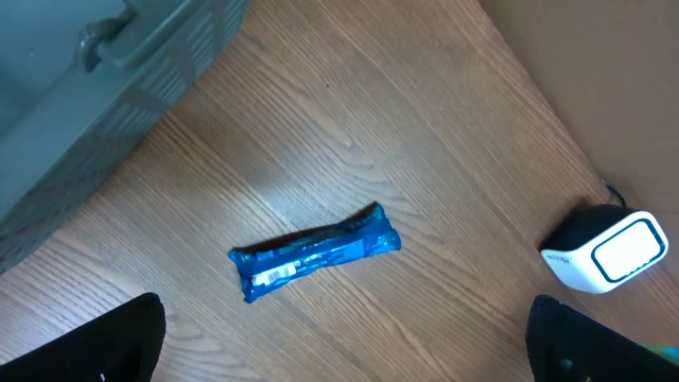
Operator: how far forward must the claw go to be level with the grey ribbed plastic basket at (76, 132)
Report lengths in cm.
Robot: 8.7
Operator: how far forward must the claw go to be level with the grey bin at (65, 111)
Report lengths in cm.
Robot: 8.7
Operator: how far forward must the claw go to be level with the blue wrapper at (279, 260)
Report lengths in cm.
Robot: 23.5
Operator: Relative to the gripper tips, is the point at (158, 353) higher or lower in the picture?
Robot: Lower.
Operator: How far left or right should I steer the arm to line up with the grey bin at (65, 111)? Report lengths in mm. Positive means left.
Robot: +127
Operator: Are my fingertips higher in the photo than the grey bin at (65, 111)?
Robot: No.
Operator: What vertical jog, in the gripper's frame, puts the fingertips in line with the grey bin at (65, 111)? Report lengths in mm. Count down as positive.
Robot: -36
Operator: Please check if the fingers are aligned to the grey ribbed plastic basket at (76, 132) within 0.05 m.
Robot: No.
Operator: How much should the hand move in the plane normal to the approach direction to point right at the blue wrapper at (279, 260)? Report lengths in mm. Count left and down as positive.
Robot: +68, +161
